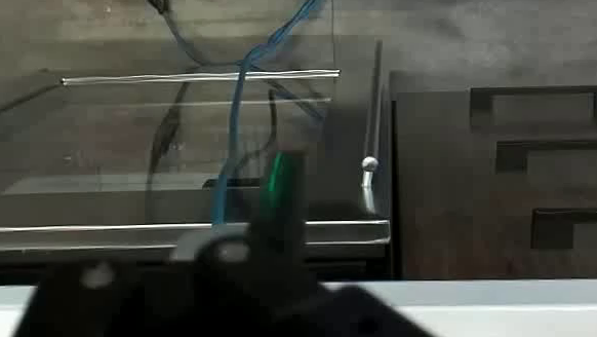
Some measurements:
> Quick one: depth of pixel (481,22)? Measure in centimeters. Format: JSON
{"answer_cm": 133.8}
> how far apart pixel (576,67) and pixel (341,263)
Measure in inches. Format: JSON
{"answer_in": 36.4}
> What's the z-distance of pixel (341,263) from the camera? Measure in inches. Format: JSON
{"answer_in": 23.3}
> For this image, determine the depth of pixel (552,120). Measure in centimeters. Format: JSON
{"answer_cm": 106.1}
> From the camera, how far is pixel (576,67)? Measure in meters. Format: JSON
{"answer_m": 1.337}
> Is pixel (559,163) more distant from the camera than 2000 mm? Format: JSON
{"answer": false}
